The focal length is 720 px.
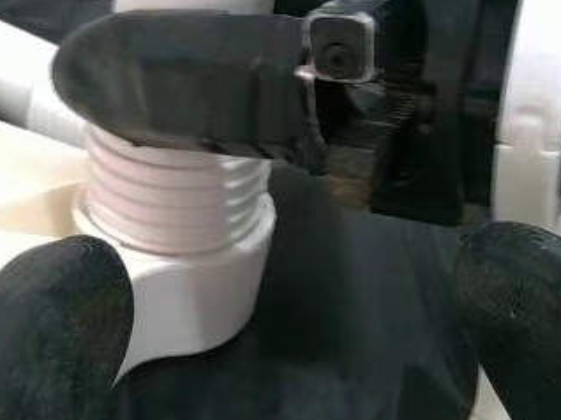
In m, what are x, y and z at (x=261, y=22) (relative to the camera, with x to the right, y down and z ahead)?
(-0.003, -0.034, 0.130)

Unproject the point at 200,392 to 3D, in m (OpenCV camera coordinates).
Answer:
(-0.021, 0.047, 0.184)

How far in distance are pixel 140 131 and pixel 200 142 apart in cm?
1.6

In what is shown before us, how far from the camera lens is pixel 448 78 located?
117 millimetres

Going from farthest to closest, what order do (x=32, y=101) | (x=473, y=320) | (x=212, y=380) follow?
(x=32, y=101) → (x=212, y=380) → (x=473, y=320)

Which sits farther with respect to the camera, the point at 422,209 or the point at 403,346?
the point at 403,346

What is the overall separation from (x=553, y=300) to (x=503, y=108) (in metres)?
0.04

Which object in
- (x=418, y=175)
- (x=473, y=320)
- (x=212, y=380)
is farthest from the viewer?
(x=212, y=380)

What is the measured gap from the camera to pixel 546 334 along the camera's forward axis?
0.08 meters

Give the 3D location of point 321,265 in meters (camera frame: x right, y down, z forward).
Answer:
(0.013, 0.018, 0.234)

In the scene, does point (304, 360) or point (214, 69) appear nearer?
point (214, 69)

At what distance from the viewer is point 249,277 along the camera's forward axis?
0.20m

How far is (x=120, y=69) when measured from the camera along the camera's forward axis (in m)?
0.14

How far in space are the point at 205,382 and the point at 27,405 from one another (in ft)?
0.42

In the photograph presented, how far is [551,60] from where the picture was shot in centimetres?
10.6

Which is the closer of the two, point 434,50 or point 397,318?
point 434,50

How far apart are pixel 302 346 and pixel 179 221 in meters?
0.06

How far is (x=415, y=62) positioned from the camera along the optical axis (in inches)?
4.76

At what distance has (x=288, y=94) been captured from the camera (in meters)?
0.12

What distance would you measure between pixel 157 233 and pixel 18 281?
10.0cm

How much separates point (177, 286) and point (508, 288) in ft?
0.35

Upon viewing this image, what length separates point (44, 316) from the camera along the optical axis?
0.07m

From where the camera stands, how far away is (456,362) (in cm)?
22.2
